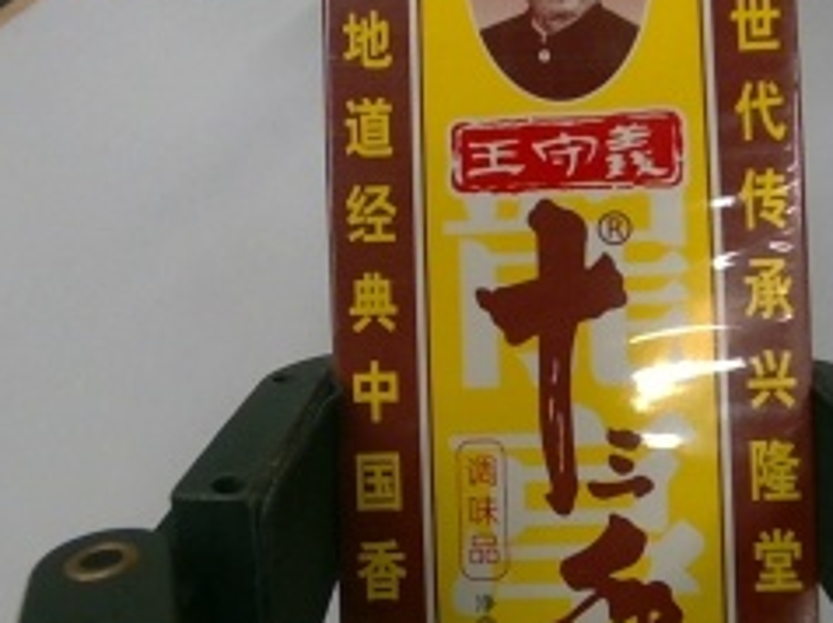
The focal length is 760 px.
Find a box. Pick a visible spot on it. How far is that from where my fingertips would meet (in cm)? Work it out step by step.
Where the fingertips would meet: at (552, 418), depth ≈ 11.4 cm
Box: at (572, 306), depth ≈ 8.3 cm
Forward = object depth − fingertip depth = 8.3 − 11.4 = -3.1 cm
Right of the fingertips ≈ 0.0 cm
Down from the fingertips ≈ -1.4 cm
Total distance = √(forward² + right² + down²) = √((-3.1)² + 0.0² + (-1.4)²) = 3.4 cm
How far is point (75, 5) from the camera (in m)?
0.317
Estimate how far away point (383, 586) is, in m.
0.084
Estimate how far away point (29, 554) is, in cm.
19.1
